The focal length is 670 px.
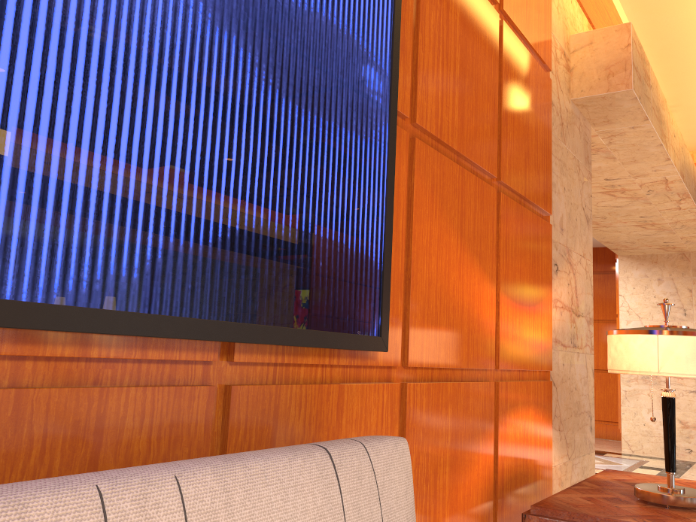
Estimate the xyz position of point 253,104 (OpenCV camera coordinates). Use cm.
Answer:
(-21, -34, 144)

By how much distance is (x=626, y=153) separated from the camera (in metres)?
5.09

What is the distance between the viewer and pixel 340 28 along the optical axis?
1.74 meters

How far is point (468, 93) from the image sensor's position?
260cm

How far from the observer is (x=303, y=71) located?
5.24 feet

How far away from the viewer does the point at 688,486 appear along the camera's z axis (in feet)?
10.2

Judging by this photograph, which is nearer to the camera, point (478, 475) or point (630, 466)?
point (478, 475)

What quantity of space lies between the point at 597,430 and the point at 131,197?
10.9 m

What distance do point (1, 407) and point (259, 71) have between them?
2.78 ft

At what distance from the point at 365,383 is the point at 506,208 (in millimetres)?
1317

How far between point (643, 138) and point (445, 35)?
9.46 feet

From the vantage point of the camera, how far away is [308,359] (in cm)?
166

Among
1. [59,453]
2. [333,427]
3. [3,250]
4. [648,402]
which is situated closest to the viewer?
[3,250]

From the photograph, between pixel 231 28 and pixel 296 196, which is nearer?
pixel 231 28

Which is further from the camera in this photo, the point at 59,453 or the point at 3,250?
the point at 59,453

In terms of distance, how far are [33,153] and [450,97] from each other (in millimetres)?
1738

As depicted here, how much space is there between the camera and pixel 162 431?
1.27 m

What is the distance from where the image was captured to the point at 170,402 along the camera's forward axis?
1285mm

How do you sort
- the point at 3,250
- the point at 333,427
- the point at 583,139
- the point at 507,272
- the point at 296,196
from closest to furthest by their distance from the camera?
the point at 3,250
the point at 296,196
the point at 333,427
the point at 507,272
the point at 583,139

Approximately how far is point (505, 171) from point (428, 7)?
2.87 ft

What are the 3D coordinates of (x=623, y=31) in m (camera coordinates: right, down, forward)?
(1.65, -1.37, 3.98)

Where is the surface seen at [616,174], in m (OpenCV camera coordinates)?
(2.27, -0.73, 5.65)

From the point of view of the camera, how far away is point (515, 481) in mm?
2873
